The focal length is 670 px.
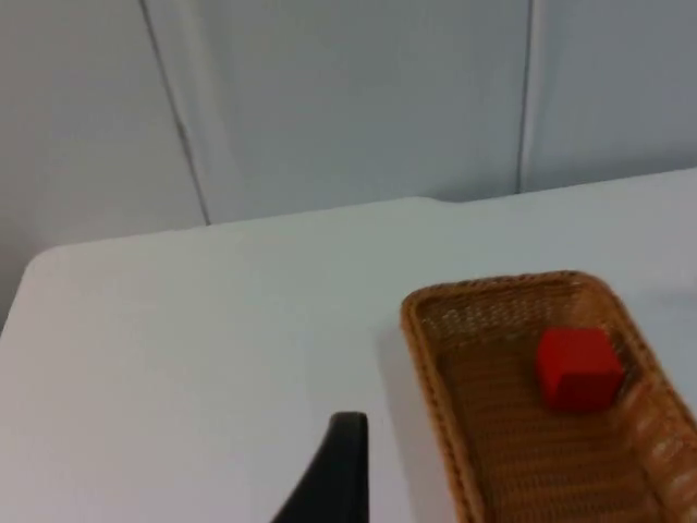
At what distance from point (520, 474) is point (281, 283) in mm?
330

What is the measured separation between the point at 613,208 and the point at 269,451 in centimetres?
50.2

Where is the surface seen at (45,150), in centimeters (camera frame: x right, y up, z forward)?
(-32.8, 13.1, 71.9)

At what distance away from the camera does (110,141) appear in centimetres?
72.3

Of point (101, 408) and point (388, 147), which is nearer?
point (101, 408)

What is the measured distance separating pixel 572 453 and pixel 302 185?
442 millimetres

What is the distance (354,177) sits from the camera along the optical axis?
812 mm

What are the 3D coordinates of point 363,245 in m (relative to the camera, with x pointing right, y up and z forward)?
(0.012, 0.032, 0.772)

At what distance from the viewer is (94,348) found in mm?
666

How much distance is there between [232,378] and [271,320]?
3.27 inches

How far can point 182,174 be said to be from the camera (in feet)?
2.515

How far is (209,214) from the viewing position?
0.813 metres

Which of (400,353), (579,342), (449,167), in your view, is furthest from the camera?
(449,167)

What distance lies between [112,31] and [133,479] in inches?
16.25

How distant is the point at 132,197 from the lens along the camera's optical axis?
30.66 inches

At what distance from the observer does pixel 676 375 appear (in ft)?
1.948

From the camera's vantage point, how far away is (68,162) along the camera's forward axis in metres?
0.733

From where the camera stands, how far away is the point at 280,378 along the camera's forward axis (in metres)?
0.617

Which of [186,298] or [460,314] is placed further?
[186,298]

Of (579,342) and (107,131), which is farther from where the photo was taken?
(107,131)

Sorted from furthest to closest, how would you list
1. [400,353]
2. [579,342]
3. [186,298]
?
[186,298], [400,353], [579,342]

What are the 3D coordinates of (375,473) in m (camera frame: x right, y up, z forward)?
(0.018, -0.159, 0.532)

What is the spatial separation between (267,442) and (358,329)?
15.4 centimetres
